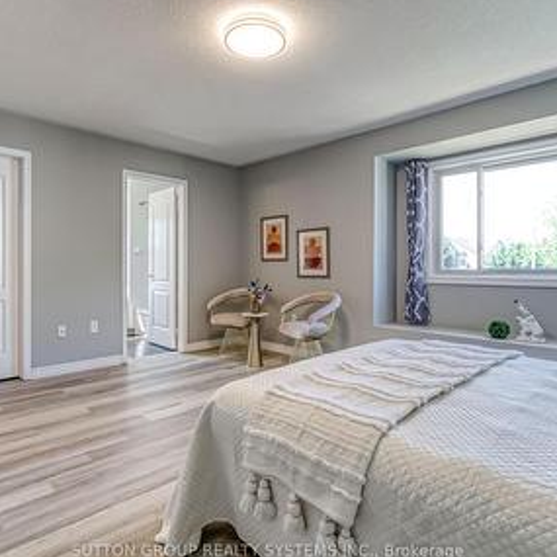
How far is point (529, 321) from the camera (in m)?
3.50
